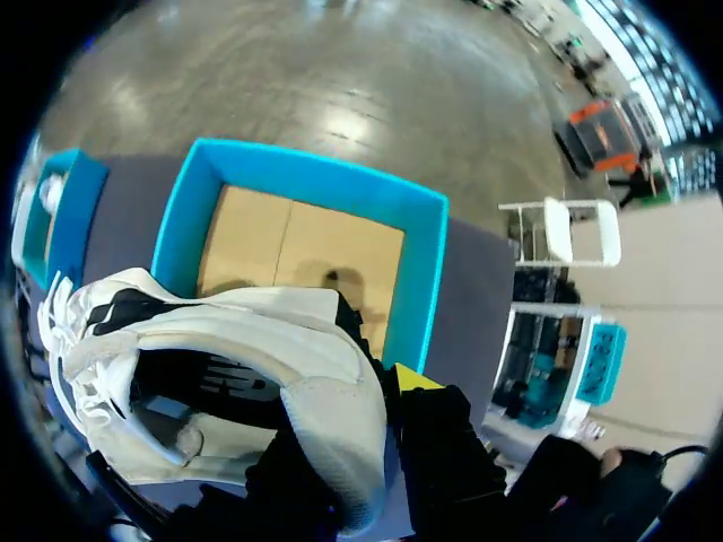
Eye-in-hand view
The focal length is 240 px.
Question: How much distance separates the camera from the spot at pixel (530,218)?
Answer: ~64.8 in

Question: What's the distance to the spot at pixel (533,237) from the camera position?
Answer: ~64.2 in

Question: What's the camera depth reading for the spot at pixel (252,204)?
Answer: ~14.1 in

Question: For this photo, is the spot at pixel (575,223) or the spot at pixel (316,236) closer to the camera?
Answer: the spot at pixel (316,236)

Question: what depth is the spot at pixel (520,377) at
Answer: ~45.0 in

Question: Please tell me the depth of the spot at pixel (456,375) as seen from the camera.
Answer: ~18.5 in

